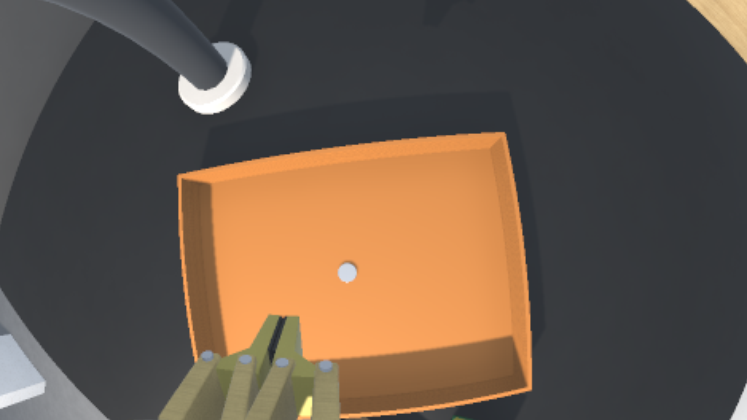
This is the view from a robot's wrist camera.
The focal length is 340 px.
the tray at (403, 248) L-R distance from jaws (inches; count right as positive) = 2.9
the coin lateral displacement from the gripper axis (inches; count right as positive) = 0.8
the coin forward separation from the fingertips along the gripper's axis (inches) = 6.7
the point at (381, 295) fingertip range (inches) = 7.3
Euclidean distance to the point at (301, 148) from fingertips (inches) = 9.3
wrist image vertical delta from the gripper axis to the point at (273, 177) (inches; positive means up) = 1.3
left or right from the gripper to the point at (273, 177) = left
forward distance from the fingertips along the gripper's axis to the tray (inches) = 7.0
